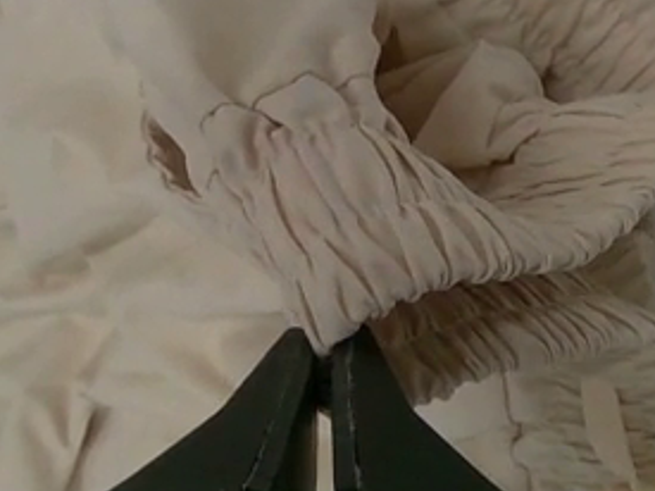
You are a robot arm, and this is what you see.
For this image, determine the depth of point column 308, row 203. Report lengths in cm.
15.8
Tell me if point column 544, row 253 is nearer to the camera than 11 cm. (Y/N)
N
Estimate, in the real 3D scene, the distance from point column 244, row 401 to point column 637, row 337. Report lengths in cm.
11.3
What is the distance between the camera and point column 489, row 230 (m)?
0.165
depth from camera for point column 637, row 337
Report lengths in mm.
196
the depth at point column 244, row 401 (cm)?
11.0
